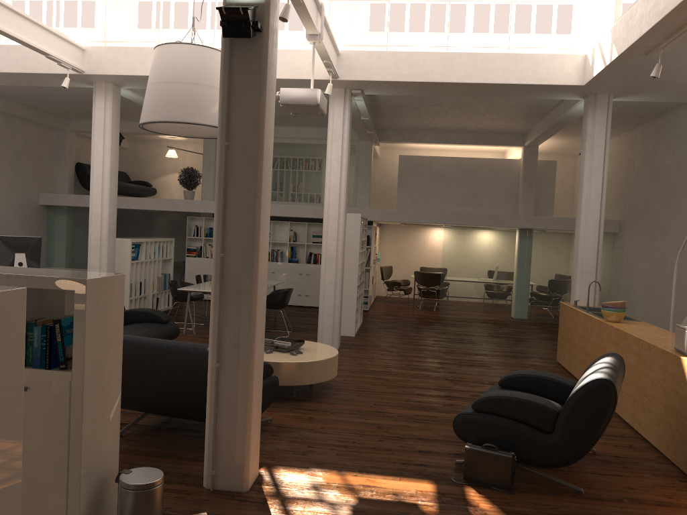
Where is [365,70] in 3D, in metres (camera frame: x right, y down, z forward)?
(0.40, -3.29, 10.47)

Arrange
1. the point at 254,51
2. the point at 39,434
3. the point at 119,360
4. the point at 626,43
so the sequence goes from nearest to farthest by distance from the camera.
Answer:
the point at 39,434 → the point at 119,360 → the point at 254,51 → the point at 626,43

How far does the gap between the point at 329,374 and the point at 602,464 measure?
11.6 ft

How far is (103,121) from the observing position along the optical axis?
38.6 feet

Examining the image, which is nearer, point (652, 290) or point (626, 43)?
point (626, 43)

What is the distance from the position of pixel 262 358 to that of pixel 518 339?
9676 mm

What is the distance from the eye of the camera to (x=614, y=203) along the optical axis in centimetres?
1651

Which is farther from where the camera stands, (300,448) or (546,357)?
(546,357)

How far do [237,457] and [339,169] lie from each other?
7.04 meters

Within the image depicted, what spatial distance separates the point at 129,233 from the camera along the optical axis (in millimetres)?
22688

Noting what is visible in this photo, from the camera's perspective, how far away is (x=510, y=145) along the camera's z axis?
1716cm

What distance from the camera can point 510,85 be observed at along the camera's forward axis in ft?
34.1

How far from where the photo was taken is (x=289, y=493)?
522cm

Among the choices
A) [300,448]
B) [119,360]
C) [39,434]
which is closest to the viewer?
[39,434]

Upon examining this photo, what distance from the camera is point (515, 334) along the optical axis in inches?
568

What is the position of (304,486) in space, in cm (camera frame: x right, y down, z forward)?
(-35, 207, 537)

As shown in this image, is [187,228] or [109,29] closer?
[109,29]

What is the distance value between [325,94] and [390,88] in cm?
267

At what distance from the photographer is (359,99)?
1177 centimetres

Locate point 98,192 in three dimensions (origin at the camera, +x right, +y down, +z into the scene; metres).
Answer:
(-4.87, -1.29, 11.84)

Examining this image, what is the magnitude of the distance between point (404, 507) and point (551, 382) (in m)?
2.50

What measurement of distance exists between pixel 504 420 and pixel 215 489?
277 centimetres

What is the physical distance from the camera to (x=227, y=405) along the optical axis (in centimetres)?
516
